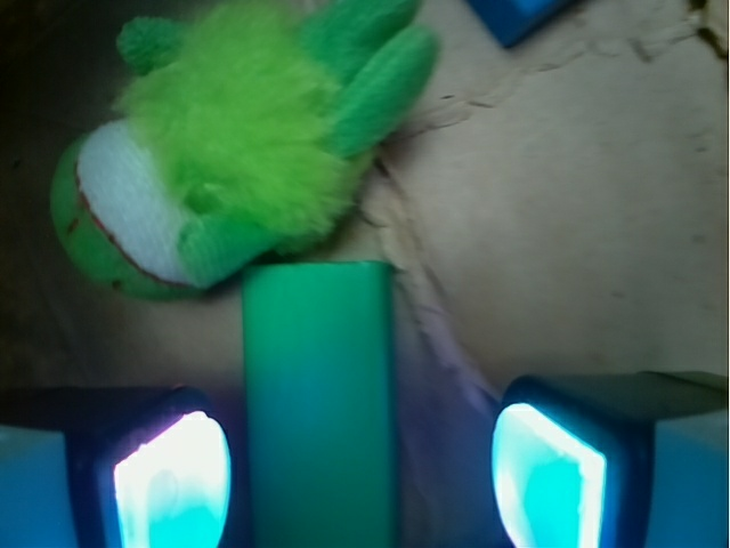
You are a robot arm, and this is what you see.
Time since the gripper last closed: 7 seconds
Length of the straight line joining the green block located at (319, 400) and the yellow-green plush toy located at (228, 150)? Roughly is fine.
=> About 0.05 m
What's the distance from my viewpoint to the green block located at (319, 400)? Roughly is fine.
=> About 0.08 m
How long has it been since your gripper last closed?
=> It has been 7 seconds since my gripper last closed.
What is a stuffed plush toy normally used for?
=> Playing with or cuddling
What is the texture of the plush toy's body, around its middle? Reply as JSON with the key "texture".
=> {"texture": "fluffy"}
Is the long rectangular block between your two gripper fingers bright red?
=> No, the block between my gripper fingers is green, not red.
